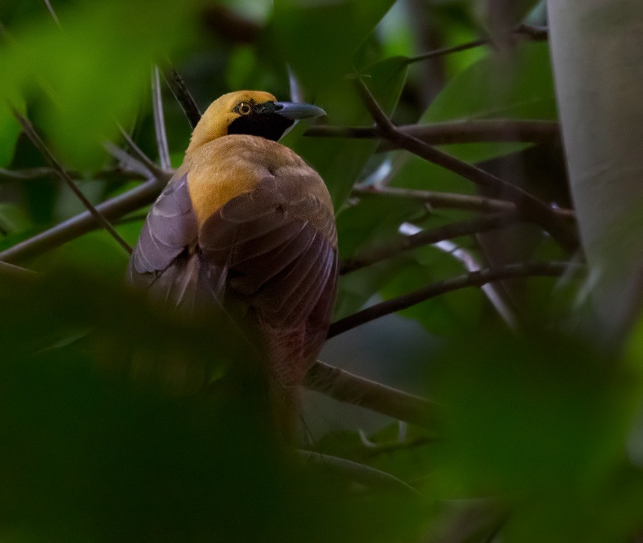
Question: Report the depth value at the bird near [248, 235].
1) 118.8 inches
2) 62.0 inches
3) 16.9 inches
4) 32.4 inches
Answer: 4

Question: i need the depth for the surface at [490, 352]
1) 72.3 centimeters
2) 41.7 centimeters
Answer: 2

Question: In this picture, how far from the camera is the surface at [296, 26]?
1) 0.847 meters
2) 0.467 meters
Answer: 2

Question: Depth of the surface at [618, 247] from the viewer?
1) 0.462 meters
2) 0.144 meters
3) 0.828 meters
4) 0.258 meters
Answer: 1

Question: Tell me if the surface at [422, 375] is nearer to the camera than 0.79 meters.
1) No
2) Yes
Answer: 2

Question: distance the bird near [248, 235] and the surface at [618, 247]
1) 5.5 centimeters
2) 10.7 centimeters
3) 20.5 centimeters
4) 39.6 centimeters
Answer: 4

